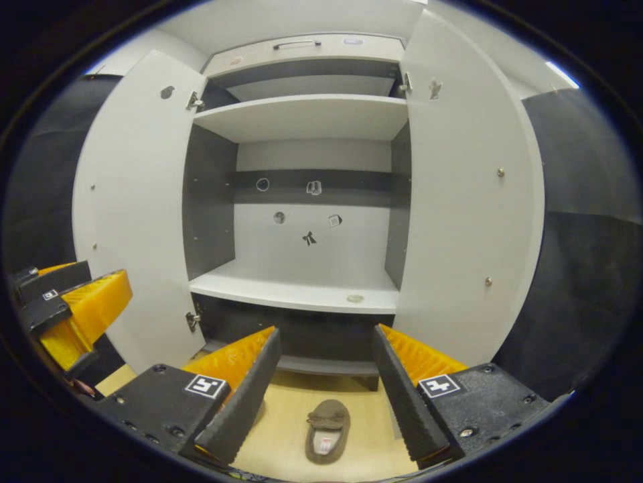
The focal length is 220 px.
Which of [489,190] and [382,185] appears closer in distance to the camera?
[489,190]

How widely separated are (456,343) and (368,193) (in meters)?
0.526

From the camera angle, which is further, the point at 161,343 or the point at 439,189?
the point at 161,343

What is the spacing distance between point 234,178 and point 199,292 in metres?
0.425

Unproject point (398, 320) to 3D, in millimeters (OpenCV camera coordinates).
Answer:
(144, 166, 358)

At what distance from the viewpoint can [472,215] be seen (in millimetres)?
167

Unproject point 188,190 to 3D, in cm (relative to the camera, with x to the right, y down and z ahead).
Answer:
(-31.3, -13.9, 42.1)

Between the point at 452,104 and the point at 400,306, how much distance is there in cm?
37.1

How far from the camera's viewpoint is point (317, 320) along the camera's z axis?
612mm

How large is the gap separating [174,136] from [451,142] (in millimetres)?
494

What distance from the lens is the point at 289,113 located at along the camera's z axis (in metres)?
0.399

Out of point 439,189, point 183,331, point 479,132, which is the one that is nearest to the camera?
point 479,132

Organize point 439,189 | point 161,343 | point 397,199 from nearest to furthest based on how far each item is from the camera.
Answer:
point 439,189, point 161,343, point 397,199

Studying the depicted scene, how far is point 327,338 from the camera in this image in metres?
0.534

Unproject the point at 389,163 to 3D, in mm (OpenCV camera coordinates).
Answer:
(203, -267, 582)

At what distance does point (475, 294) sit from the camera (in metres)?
0.152

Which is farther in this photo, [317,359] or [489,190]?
[317,359]

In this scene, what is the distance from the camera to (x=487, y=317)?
12.6cm

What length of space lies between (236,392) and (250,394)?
12 millimetres

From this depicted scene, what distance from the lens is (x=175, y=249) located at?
0.380 meters

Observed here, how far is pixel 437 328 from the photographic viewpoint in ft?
0.695

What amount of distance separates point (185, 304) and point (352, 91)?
2.568 feet

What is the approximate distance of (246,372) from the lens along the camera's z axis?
0.086 m
